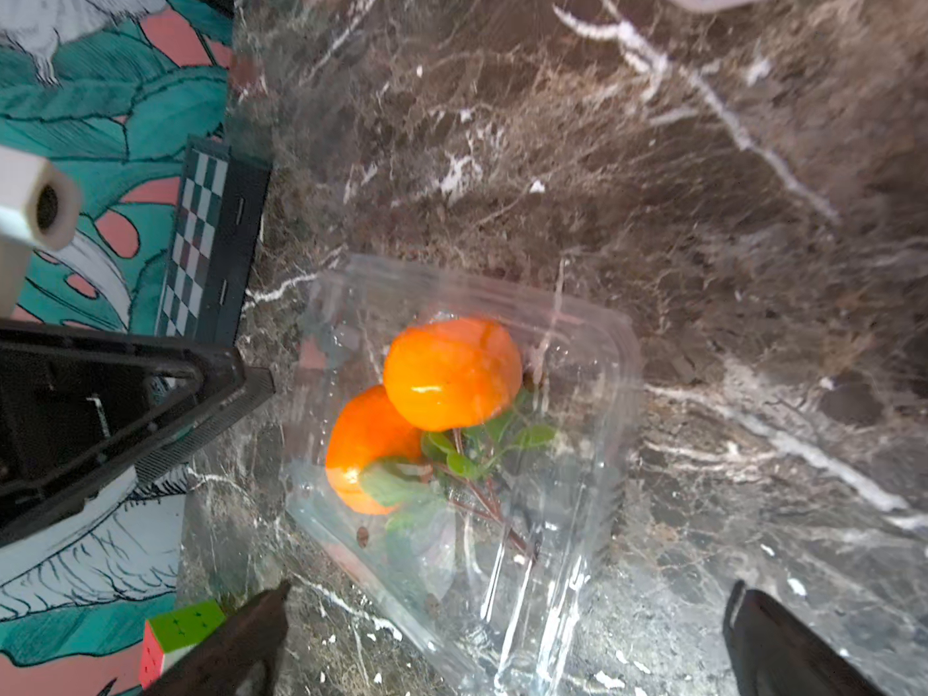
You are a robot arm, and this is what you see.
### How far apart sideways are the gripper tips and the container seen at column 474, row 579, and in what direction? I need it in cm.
Left: 1.8 cm

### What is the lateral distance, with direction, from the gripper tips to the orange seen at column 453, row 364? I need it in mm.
Left: 23 mm

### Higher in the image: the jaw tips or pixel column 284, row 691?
The jaw tips

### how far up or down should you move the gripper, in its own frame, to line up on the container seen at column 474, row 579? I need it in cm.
Down: 11.9 cm

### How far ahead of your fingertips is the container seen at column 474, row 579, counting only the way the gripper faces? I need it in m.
Approximately 0.102 m

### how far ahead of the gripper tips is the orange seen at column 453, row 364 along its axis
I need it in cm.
Approximately 9.6 cm

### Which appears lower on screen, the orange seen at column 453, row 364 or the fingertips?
The fingertips

